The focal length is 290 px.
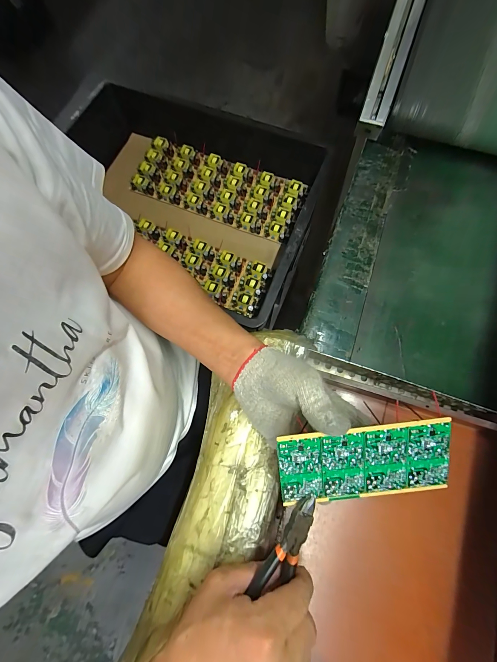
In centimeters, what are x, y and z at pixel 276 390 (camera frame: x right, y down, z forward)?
(2.8, 5.8, 28.1)

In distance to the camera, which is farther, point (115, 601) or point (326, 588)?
point (115, 601)

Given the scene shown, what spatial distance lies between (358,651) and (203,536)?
19.2 cm

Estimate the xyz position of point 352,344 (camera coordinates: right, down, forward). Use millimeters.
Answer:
(149, 20, 411)

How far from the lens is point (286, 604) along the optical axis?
0.226m

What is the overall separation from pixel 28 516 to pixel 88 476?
4.9 cm

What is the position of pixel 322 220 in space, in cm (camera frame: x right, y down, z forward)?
(27.4, -40.8, 106.0)

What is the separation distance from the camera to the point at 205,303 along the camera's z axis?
35.1cm

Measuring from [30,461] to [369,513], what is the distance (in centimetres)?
34.2

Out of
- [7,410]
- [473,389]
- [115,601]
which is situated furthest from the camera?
[115,601]

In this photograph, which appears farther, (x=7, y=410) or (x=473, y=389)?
(x=473, y=389)

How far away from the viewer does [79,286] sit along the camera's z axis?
24.8 centimetres

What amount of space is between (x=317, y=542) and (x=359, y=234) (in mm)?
436

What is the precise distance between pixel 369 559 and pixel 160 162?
2.732 feet

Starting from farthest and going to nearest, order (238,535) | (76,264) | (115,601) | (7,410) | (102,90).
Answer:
(115,601), (102,90), (238,535), (76,264), (7,410)

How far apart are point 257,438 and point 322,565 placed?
0.151 m

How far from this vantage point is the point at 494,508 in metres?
0.322

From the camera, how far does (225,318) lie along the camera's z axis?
34.7 cm

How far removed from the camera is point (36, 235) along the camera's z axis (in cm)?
20.3

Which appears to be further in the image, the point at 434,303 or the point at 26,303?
the point at 434,303

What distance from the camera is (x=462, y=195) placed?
518mm

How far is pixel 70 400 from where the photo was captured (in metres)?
0.242

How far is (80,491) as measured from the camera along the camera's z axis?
0.255m
